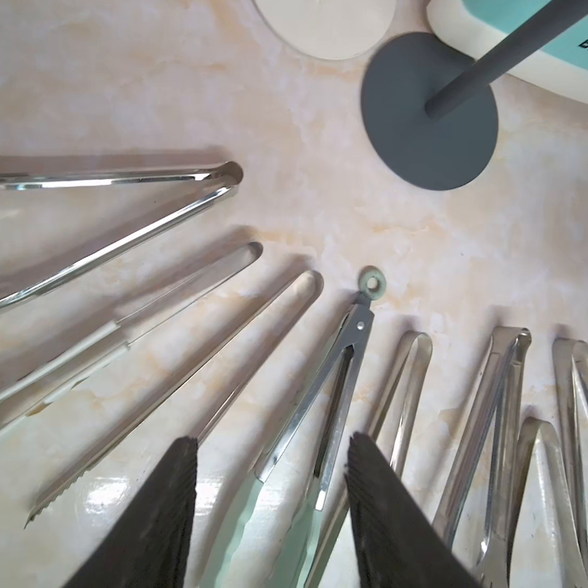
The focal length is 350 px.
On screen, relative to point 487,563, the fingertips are higher.
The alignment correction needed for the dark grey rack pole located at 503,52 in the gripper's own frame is 15.9 cm right and 9.6 cm up.
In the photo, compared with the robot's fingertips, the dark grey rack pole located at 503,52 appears higher.
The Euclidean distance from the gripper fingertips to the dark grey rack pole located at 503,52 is 28.0 cm.
